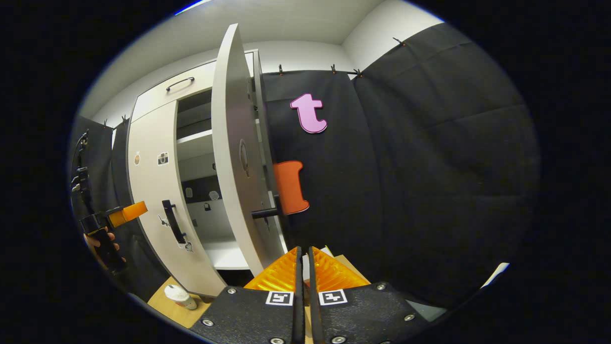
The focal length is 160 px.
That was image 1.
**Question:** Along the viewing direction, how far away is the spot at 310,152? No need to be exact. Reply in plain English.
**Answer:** I'd say 67 cm.

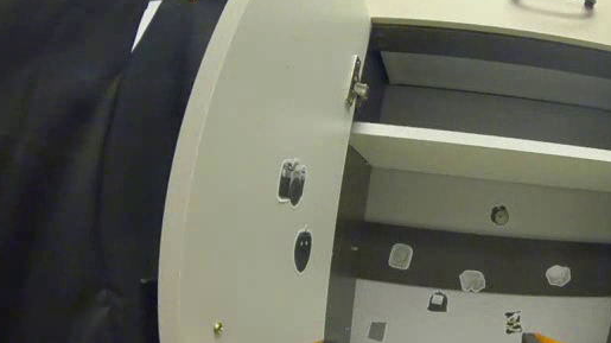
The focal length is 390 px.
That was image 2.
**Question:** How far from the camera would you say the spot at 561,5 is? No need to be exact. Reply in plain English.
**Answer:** Maybe 35 cm.

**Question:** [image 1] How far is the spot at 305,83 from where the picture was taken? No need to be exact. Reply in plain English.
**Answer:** Around 72 cm.

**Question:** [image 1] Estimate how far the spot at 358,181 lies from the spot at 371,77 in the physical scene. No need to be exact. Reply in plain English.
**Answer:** approx 67 cm

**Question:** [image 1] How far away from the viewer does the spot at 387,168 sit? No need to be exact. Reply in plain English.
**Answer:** Around 70 cm.

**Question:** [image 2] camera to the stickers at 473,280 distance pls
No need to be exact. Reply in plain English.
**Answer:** The depth is 62 cm.

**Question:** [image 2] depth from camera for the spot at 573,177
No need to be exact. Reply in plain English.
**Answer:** The camera is 46 cm from the spot at 573,177.

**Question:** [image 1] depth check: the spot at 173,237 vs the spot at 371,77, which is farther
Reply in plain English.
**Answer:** The spot at 371,77, by depth.

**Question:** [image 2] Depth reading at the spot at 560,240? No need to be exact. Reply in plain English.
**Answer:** Roughly 56 cm.

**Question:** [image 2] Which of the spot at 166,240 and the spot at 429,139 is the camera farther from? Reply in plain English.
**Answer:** That's the spot at 429,139.

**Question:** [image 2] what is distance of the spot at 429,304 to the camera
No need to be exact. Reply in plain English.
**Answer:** Close to 65 cm.

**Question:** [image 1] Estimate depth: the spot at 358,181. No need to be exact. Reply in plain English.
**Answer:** 70 cm or so.

